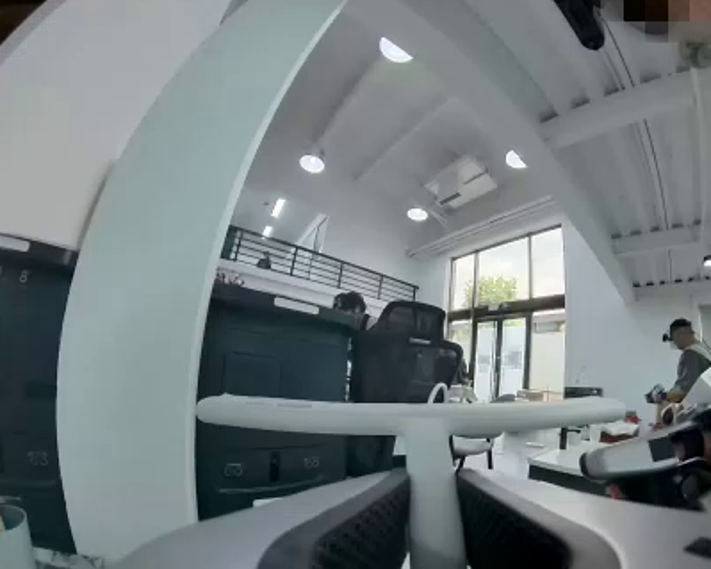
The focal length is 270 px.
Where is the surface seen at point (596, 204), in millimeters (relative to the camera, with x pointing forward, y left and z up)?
(1867, -2126, 870)

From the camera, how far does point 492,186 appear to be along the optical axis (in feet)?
17.16

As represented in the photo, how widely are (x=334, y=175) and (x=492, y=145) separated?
3.66 m

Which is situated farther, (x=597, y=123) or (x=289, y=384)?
(x=597, y=123)

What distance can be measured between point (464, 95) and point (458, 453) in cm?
201.1

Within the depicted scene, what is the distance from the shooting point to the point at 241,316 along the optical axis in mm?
725

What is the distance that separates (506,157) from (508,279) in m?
2.56

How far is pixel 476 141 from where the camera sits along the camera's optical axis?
14.769 feet

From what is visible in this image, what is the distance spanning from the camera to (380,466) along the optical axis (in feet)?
3.11

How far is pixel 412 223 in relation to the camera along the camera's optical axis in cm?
741.5

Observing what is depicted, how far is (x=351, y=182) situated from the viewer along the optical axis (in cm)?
678.5

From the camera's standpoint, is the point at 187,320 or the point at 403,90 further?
the point at 403,90

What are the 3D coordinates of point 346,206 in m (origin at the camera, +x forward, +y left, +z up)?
(6.700, 0.246, 1.900)

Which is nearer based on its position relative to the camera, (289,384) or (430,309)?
(289,384)

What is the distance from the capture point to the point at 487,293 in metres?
5.72

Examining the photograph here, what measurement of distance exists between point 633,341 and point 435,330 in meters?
4.17

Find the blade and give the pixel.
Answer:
(407,414)

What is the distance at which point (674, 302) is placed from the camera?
88.64 inches
